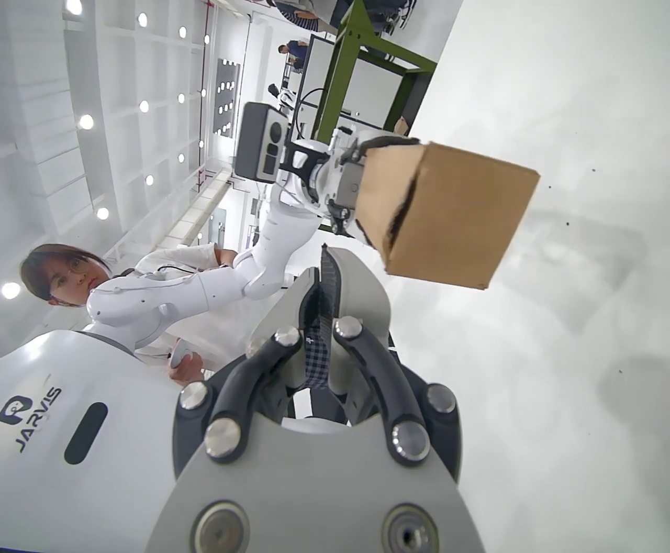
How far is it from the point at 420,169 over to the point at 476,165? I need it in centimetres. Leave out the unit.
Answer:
3.1
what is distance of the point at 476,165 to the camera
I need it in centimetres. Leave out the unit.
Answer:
13.3
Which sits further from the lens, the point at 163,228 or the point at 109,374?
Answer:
point at 163,228
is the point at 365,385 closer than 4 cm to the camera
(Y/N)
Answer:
N
